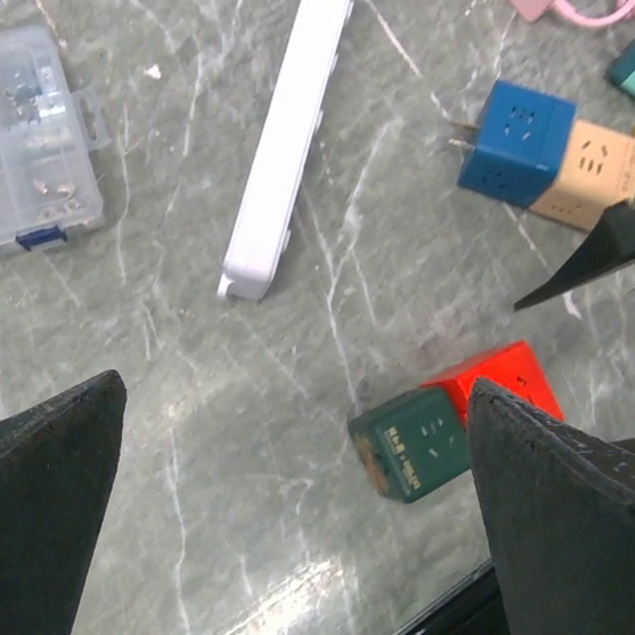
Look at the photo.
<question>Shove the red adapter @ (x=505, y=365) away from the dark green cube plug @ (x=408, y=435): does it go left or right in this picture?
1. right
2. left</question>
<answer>1.</answer>
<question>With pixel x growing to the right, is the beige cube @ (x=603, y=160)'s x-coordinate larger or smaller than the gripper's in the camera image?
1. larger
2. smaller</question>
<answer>1.</answer>
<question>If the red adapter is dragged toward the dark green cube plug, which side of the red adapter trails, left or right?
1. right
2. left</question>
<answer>1.</answer>
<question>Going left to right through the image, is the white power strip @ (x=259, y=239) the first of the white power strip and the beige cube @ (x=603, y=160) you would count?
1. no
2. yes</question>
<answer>2.</answer>
